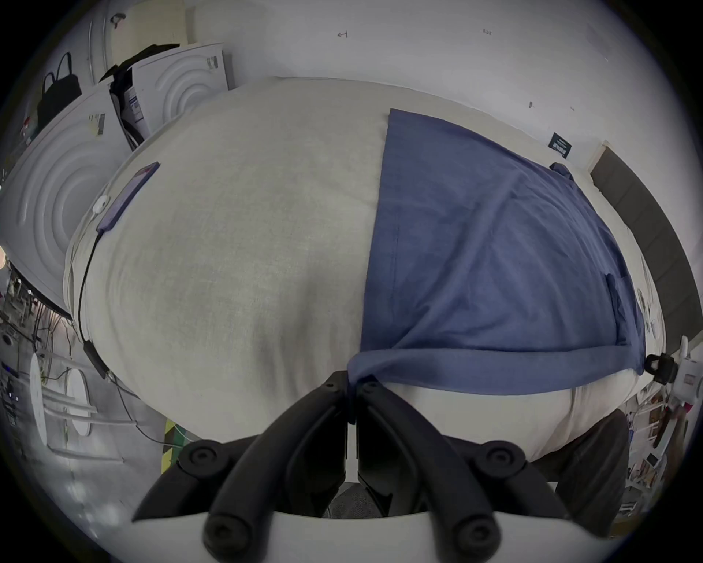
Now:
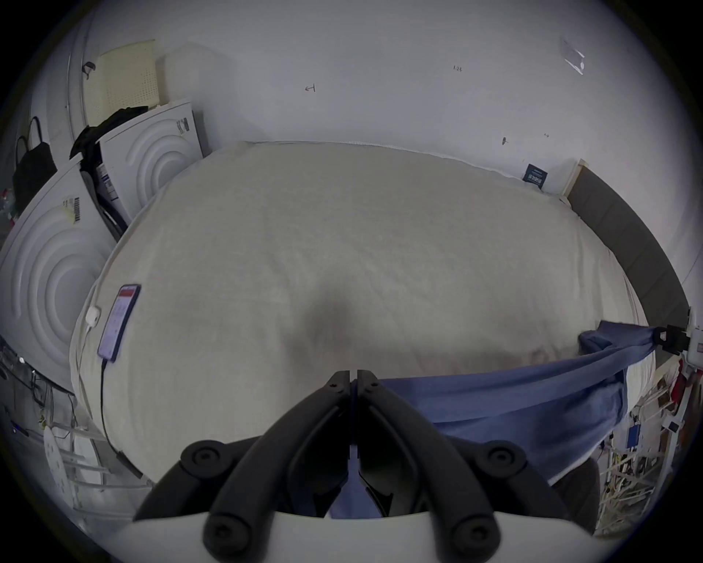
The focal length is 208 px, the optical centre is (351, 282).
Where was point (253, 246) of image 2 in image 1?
[288, 120]
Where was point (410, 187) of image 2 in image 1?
[441, 111]
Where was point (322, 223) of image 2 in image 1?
[357, 112]
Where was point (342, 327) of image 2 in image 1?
[381, 164]
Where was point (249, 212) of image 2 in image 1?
[283, 105]
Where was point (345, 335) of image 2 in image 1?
[383, 169]
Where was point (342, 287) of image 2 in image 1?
[379, 143]
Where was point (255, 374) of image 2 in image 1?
[276, 192]
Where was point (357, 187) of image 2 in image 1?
[390, 101]
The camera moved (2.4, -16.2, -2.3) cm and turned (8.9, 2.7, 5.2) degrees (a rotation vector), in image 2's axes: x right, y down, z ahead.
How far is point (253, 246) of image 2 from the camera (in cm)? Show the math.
Same point in image 1: (288, 120)
Lens distortion: too large to triangulate
Estimated depth ≈ 33.7 cm
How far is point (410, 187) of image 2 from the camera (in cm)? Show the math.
Same point in image 1: (441, 111)
Lens distortion: too large to triangulate
Estimated depth ≈ 50.6 cm
